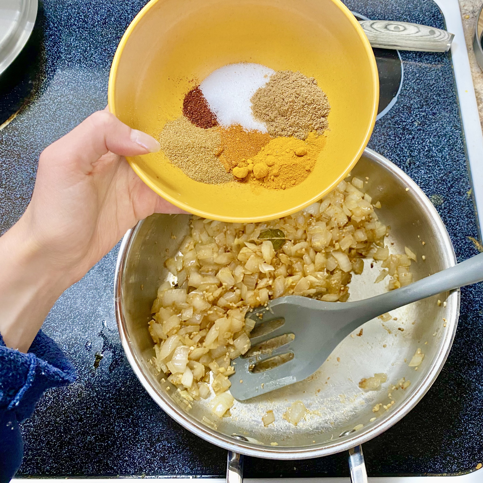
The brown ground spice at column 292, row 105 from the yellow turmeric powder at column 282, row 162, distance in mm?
approx. 39 millimeters

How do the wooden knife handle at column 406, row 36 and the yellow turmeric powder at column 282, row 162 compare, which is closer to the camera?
the yellow turmeric powder

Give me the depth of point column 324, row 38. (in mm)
approx. 352 millimeters

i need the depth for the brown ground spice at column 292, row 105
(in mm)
approx. 358 millimeters

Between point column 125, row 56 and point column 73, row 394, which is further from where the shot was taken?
point column 73, row 394

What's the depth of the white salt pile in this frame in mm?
approx. 370 millimeters

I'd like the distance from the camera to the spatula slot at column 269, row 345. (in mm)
approx. 422 millimeters

